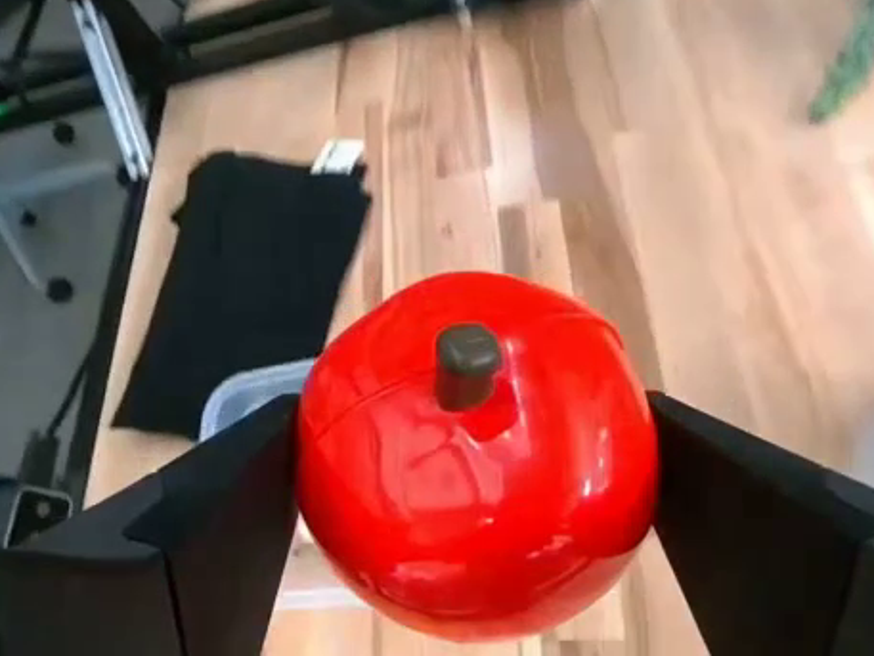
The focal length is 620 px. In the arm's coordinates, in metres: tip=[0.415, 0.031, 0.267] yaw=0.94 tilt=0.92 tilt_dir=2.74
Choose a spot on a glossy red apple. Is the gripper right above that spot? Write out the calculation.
Glossy red apple: at (473, 448)
Where the gripper would land: (476, 419)
Offset right in the image ≈ 0.005 m
Offset up in the image ≈ -0.014 m
Image right, in the arm's axes = (cos(yaw), sin(yaw)) = (cos(0.94), sin(0.94)) = (0.590, 0.808)
Image up, in the arm's axes = (-sin(yaw), cos(yaw)) = (-0.808, 0.590)
Move = offset right × image right + offset up × image up = 0.005 × (0.590, 0.808) + (-0.014) × (-0.808, 0.590) = (0.014, -0.004) m
New position = tip + move = (0.415, 0.031) + (0.014, -0.004) = (0.429, 0.027) m
Length of the move = √(0.014² + (-0.004)²) = 0.015 m
Lined up (within 0.02 m)? 0.015 < 0.02, so yes
